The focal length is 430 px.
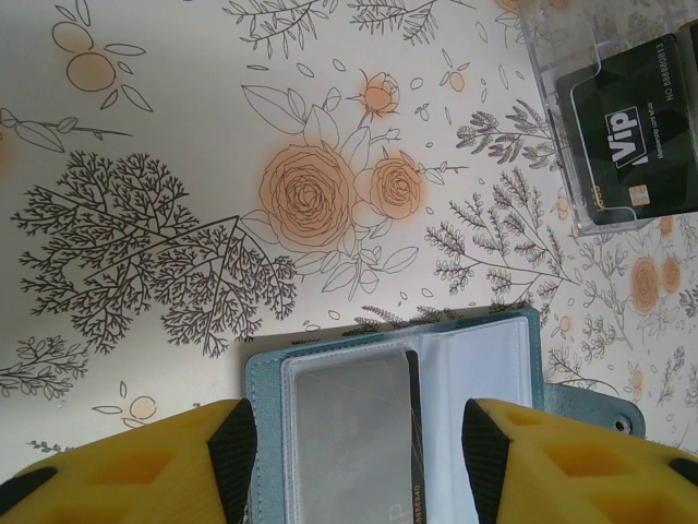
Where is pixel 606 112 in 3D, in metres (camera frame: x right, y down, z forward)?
(0.138, -0.081, 0.228)

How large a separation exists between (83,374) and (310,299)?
7.6cm

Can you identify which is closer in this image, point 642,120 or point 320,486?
point 320,486

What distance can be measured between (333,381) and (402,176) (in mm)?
91

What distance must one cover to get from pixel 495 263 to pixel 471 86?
0.289 ft

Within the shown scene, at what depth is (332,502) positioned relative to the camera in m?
0.153

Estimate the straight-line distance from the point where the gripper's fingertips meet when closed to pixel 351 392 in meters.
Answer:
0.067

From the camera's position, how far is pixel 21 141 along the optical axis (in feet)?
0.381

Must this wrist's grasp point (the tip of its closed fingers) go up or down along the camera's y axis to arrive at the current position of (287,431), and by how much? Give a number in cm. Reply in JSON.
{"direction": "down", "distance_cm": 2.4}

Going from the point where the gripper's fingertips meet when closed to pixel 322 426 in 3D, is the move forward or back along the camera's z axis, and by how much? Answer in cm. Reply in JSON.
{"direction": "forward", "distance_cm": 5.8}

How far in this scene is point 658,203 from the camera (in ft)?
0.738

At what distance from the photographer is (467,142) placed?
20.5 cm

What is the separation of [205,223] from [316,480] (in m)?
0.098

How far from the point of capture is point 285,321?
6.13 inches

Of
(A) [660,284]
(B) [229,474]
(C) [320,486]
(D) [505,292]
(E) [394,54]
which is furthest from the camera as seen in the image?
(A) [660,284]

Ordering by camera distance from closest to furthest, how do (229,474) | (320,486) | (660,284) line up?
(229,474), (320,486), (660,284)

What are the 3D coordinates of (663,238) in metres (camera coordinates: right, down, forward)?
(0.230, -0.018, 0.310)

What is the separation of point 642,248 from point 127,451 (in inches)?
13.04

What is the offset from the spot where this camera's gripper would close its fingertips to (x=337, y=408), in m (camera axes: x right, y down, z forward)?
(-0.007, 0.019, 0.062)

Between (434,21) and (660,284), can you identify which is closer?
(434,21)

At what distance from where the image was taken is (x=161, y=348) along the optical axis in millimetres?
134

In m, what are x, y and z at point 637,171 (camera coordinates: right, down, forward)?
(0.153, -0.049, 0.226)

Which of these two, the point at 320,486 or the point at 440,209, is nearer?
the point at 320,486

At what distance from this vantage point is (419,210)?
18.9 cm

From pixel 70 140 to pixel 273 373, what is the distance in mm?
95

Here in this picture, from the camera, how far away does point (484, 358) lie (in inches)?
7.76

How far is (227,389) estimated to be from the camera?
0.145 m
